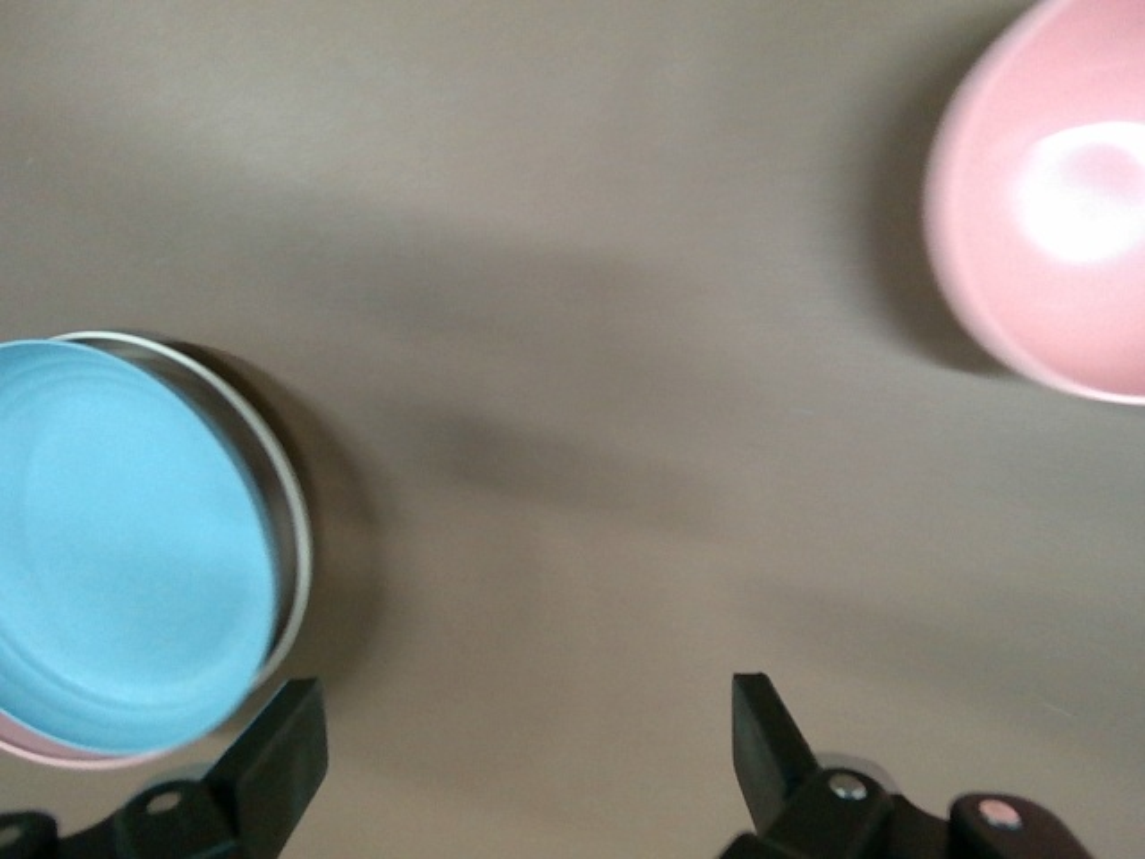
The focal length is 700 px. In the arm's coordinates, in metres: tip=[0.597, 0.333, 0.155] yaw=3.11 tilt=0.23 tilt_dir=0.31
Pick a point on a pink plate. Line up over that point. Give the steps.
Pink plate: pixel (1034, 183)
Where the gripper would land: (624, 499)
Offset right in the image ~ 0.150 m
Offset up in the image ~ 0.128 m
Image right, in the arm's axes = (cos(yaw), sin(yaw)) = (cos(3.11), sin(3.11)) = (-1.000, 0.032)
Image up, in the arm's axes = (-sin(yaw), cos(yaw)) = (-0.032, -1.000)
Move = offset right * image right + offset up * image up = 0.150 * (-1.000, 0.032) + 0.128 * (-0.032, -1.000) = (-0.154, -0.123) m
New position = tip + move = (0.597, 0.333) + (-0.154, -0.123) = (0.443, 0.210) m
Length of the move = sqrt((-0.154)**2 + (-0.123)**2) = 0.197 m
Already lined up (within 0.02 m)? 0.197 >= 0.02, so no
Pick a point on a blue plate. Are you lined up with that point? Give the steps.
Blue plate: pixel (136, 546)
Where the gripper would land: (624, 499)
Offset right in the image ~ -0.237 m
Offset up in the image ~ -0.027 m
Image right, in the arm's axes = (cos(yaw), sin(yaw)) = (cos(3.11), sin(3.11)) = (-1.000, 0.032)
Image up, in the arm's axes = (-sin(yaw), cos(yaw)) = (-0.032, -1.000)
Move = offset right * image right + offset up * image up = -0.237 * (-1.000, 0.032) + (-0.027) * (-0.032, -1.000) = (0.238, 0.019) m
New position = tip + move = (0.597, 0.333) + (0.238, 0.019) = (0.835, 0.352) m
Length of the move = sqrt(0.238**2 + 0.019**2) = 0.239 m
Lined up (within 0.02 m)? 0.239 >= 0.02, so no
